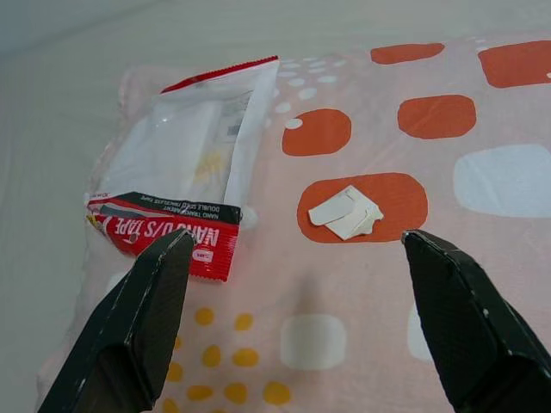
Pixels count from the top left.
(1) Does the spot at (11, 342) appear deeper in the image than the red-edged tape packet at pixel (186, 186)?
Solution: yes
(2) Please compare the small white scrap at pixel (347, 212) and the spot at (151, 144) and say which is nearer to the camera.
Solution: the small white scrap at pixel (347, 212)
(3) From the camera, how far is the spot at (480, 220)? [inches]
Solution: about 8 inches
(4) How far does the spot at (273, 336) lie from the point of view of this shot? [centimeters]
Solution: about 21 centimeters
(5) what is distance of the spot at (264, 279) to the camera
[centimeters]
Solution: about 22 centimeters
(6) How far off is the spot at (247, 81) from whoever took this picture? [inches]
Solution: about 11 inches
